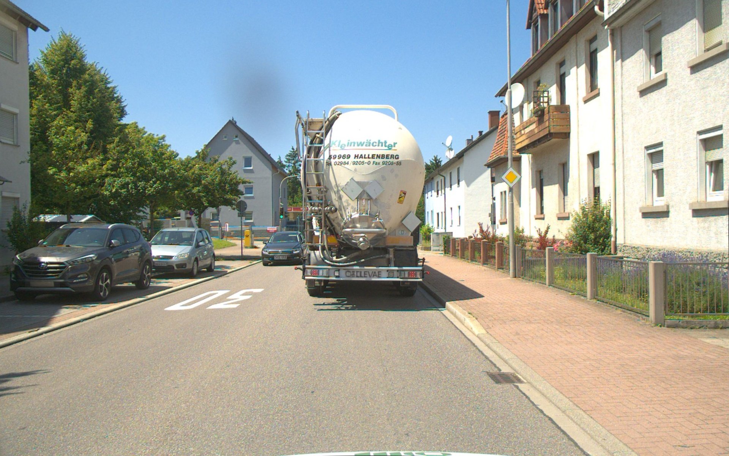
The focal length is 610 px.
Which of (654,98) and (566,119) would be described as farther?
(566,119)

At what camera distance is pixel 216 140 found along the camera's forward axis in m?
67.4

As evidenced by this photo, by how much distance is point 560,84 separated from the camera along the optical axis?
22.2 metres

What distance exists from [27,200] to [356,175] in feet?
51.0

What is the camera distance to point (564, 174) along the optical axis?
72.9 ft

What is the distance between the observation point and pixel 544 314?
10.1 metres

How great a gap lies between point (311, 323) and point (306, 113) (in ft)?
12.9

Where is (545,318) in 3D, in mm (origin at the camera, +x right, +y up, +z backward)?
(2755, -1410, -9633)

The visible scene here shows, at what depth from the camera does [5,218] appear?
2045 centimetres

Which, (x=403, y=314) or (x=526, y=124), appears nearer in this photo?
(x=403, y=314)

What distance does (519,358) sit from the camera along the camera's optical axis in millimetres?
7312

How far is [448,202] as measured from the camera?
49.5 m

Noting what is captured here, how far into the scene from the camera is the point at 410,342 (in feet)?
27.5

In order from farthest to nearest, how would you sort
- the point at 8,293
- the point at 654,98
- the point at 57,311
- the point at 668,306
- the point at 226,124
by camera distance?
the point at 226,124 → the point at 654,98 → the point at 8,293 → the point at 57,311 → the point at 668,306

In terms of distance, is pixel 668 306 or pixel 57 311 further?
pixel 57 311

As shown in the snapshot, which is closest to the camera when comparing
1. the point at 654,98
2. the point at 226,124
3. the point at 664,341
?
the point at 664,341

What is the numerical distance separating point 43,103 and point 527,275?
3115cm

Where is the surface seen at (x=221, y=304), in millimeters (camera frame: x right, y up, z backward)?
(-3148, -1623, -12953)

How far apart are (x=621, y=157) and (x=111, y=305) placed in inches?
532

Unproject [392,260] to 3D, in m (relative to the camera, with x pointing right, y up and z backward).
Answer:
(0.43, -0.68, -11.90)

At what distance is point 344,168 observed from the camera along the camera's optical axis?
1156 cm

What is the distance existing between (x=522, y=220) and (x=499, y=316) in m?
18.0

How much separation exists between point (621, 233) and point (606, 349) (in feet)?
34.1
